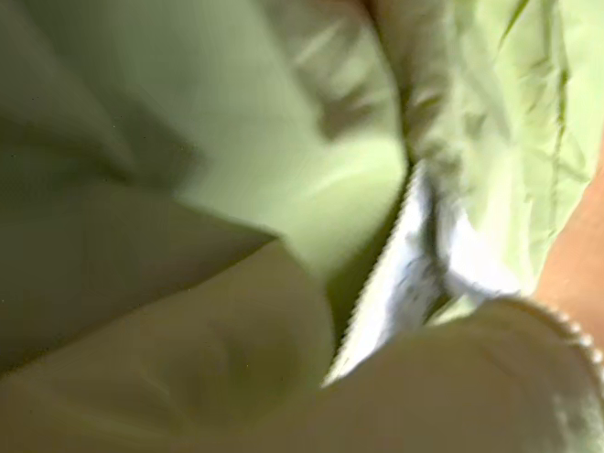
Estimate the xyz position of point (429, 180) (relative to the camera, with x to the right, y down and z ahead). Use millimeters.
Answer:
(47, -16, 231)

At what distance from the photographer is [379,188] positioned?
22.4cm

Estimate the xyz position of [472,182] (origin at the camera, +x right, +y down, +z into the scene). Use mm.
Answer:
(68, -17, 243)

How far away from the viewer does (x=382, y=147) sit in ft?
0.73

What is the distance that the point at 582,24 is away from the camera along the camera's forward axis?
310 millimetres

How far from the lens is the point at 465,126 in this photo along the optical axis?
0.810 ft

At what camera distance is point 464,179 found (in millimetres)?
235

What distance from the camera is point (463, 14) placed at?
30.8 centimetres

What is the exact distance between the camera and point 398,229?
0.23m

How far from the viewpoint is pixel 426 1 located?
0.850 feet

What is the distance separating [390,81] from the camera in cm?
24.2

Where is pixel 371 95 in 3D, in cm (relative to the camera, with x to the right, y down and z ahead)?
(2.6, -4.3, 23.0)
